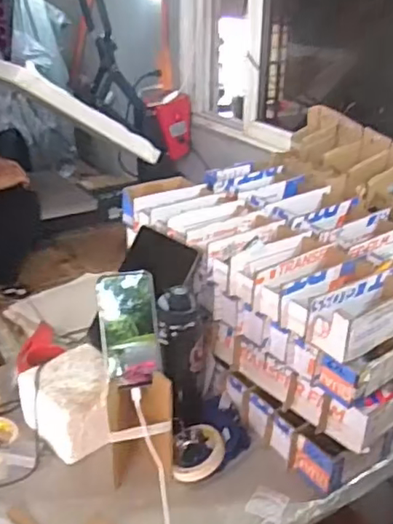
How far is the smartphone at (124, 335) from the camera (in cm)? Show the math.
Edge pixels: (122, 272), (134, 386)
Actual span across the view ≈ 17.1 cm
Apparent span = √((134 − 122)² + (386 − 272)²) = 115 px
Focal length ≈ 580 px
Depth = focal length × actual span / apparent span = 580 × 17.1 / 115 = 86.2 cm
